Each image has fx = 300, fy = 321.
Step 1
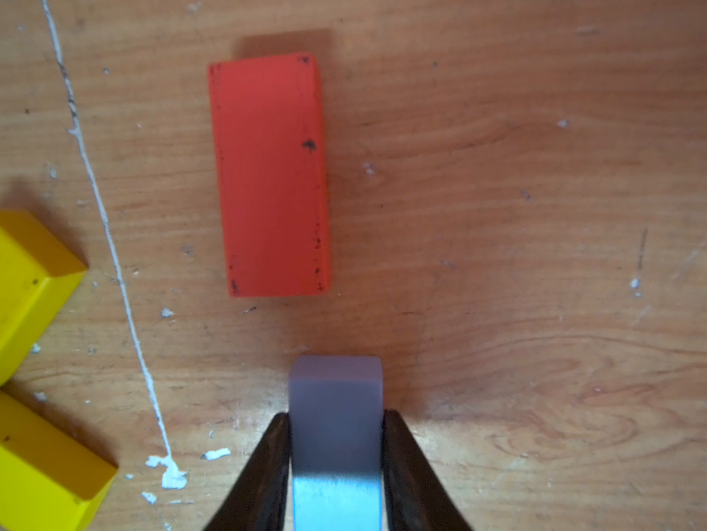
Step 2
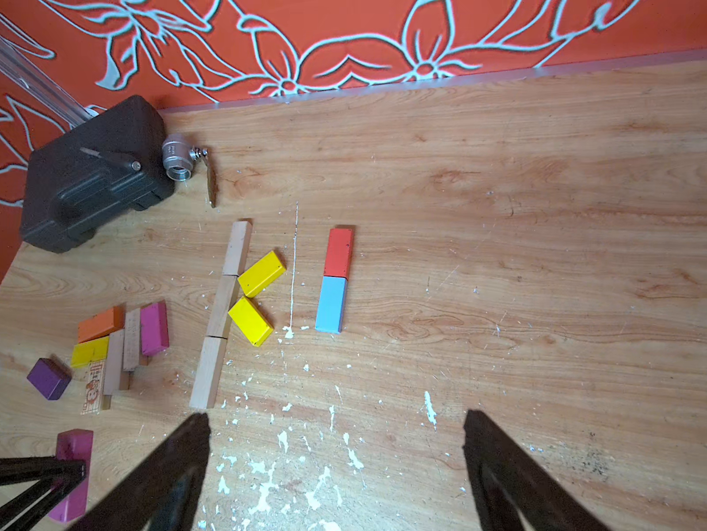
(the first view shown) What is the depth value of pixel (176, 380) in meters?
Estimated at 0.108 m.
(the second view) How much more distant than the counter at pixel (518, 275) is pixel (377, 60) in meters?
Approximately 0.128 m.
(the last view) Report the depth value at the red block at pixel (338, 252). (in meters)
Roughly 0.376 m from the viewpoint.
